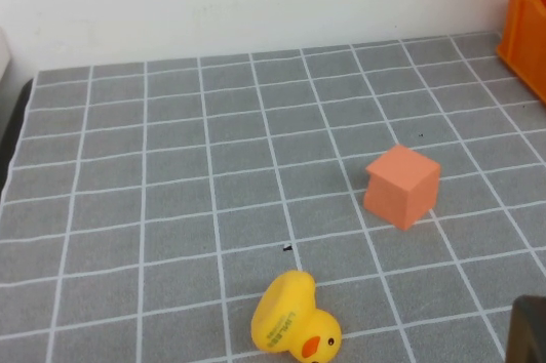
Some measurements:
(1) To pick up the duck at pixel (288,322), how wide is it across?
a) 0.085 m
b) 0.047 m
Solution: b
